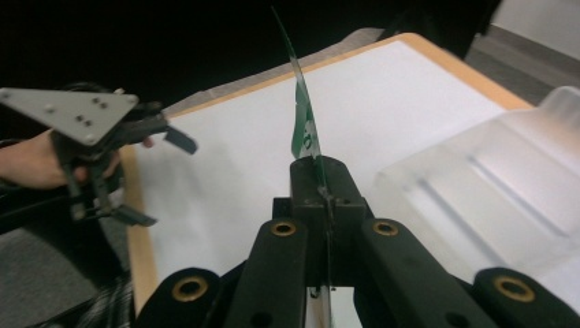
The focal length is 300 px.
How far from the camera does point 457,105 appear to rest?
0.44 meters

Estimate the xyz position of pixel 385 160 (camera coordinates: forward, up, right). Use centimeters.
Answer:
(38.7, 0.4, 12.4)

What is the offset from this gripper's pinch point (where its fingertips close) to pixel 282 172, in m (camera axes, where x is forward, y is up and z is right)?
(0.276, -0.005, -0.018)

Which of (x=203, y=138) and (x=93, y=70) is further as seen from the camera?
(x=93, y=70)

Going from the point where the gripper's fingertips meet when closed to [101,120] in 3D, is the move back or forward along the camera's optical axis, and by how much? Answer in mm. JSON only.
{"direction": "forward", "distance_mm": 148}

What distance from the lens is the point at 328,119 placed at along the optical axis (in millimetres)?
442

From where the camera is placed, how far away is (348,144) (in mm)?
408

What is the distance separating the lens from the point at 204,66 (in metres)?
1.27

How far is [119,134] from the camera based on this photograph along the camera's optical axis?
1.001 ft

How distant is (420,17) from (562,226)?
1.35m

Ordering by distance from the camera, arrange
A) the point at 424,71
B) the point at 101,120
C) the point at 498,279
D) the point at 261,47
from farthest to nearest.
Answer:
the point at 261,47 > the point at 424,71 > the point at 101,120 > the point at 498,279

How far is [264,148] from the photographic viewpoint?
16.43 inches

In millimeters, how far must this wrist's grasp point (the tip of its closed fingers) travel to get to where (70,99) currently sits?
246

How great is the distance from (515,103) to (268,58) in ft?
3.69

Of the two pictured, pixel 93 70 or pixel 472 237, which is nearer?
pixel 472 237

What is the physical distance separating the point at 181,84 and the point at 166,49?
0.17 metres

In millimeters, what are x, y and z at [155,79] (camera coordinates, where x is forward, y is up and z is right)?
(1210, 342, -548)

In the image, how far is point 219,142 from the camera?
43.4 centimetres

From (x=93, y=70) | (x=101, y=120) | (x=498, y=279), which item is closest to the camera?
(x=498, y=279)

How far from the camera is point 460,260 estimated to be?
0.21m

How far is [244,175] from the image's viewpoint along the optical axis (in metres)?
0.39

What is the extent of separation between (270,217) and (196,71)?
3.603 ft

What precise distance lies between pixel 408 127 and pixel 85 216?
0.40m

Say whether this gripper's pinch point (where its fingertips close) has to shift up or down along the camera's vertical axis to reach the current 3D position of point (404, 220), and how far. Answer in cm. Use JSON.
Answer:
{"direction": "down", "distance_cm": 4.6}

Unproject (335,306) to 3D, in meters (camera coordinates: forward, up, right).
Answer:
(0.282, -0.136, 0.044)

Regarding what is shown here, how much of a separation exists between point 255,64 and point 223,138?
1044 mm

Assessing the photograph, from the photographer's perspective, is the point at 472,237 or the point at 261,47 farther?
the point at 261,47
